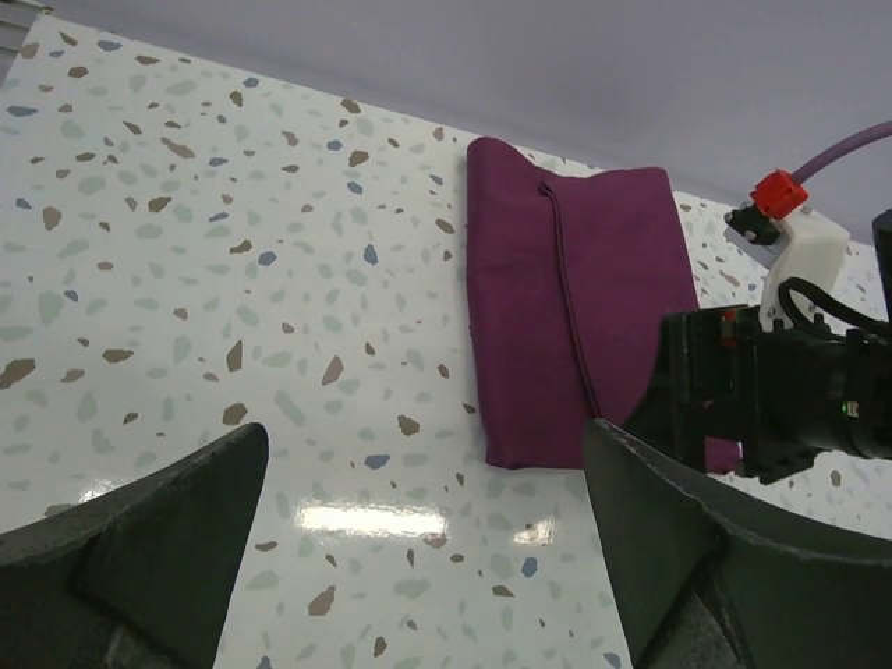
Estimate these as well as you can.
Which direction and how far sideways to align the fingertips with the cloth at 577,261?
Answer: 0.128 m right.
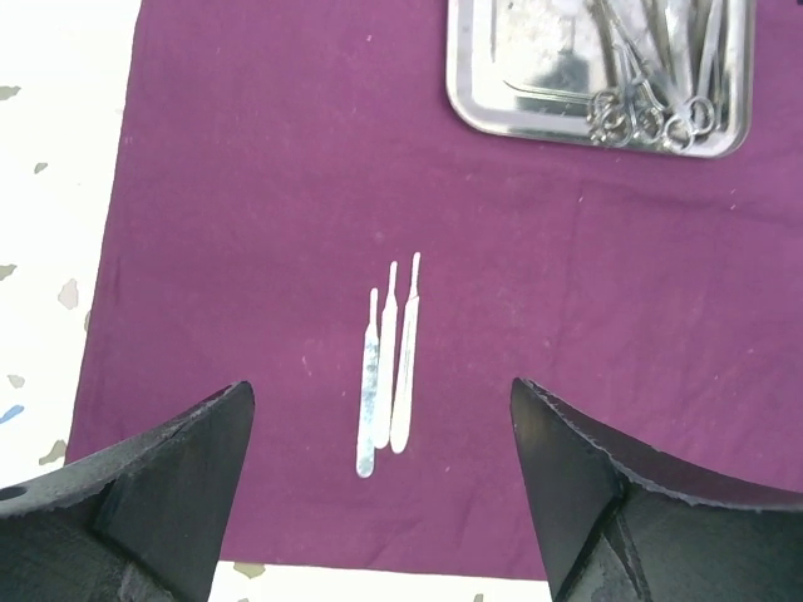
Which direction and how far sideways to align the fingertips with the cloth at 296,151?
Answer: 0.064 m left.
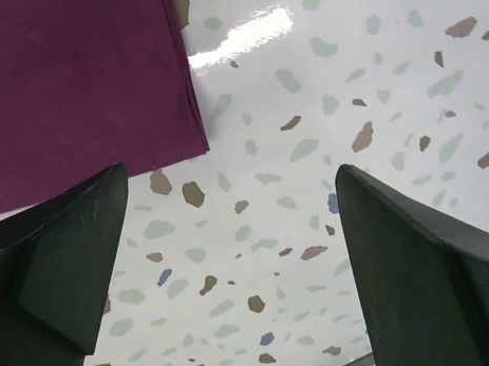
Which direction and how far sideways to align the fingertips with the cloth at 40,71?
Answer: 0.095 m left.
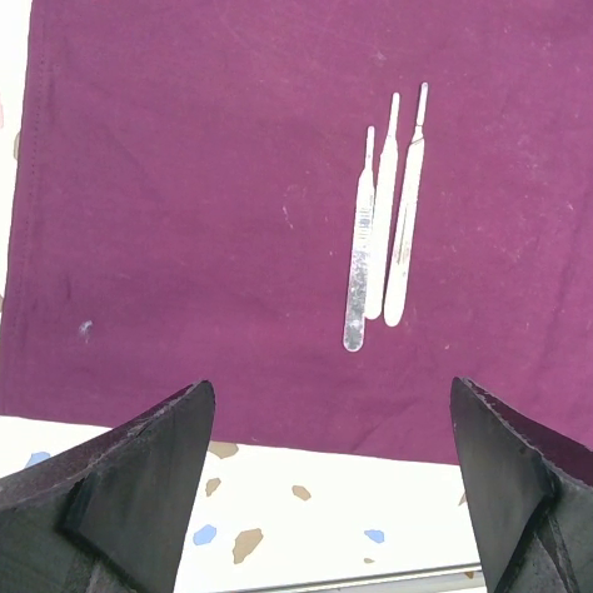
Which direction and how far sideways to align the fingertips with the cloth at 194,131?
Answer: 0.075 m left.
